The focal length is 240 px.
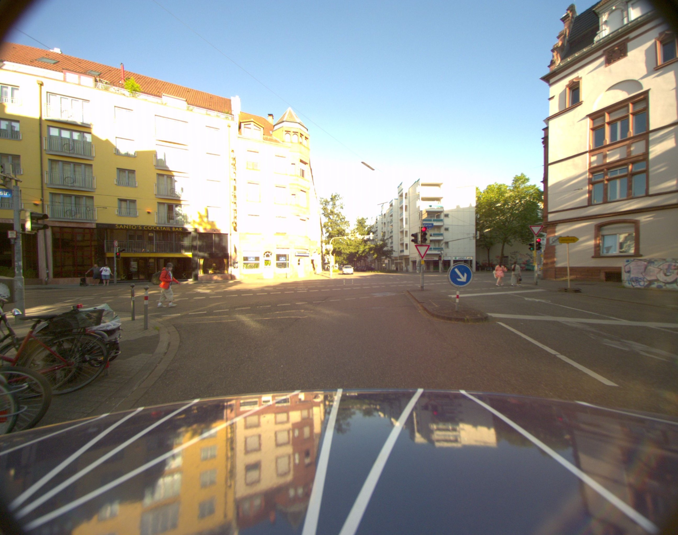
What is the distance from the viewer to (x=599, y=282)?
17.1 m

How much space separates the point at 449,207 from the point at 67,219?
174 feet

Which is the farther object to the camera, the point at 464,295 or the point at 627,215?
the point at 627,215

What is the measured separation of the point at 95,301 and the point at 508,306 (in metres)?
17.8

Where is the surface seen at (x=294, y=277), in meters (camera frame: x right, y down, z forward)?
(-5.45, 0.92, 28.34)

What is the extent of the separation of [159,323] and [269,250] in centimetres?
2055

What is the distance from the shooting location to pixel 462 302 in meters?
9.59

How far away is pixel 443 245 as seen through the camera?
47612 millimetres

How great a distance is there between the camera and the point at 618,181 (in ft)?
54.2

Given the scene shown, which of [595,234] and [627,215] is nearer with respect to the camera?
[627,215]

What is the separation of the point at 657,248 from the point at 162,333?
26037 millimetres

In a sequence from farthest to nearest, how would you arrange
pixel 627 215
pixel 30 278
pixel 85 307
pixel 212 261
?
pixel 212 261, pixel 30 278, pixel 627 215, pixel 85 307

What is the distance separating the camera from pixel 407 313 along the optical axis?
772cm

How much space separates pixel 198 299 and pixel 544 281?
80.9 ft

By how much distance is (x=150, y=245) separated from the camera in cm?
2200

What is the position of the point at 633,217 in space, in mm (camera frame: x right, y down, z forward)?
(19390, -3486, 15720)

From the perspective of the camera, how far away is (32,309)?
949 cm

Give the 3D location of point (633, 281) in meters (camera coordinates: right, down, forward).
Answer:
(15.94, 0.61, 12.93)

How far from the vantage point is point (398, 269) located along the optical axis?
197 feet

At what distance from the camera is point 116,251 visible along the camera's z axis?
65.6ft

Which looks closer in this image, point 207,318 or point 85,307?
point 207,318

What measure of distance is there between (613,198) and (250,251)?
1332 inches

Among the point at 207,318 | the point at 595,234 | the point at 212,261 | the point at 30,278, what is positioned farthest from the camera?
the point at 212,261
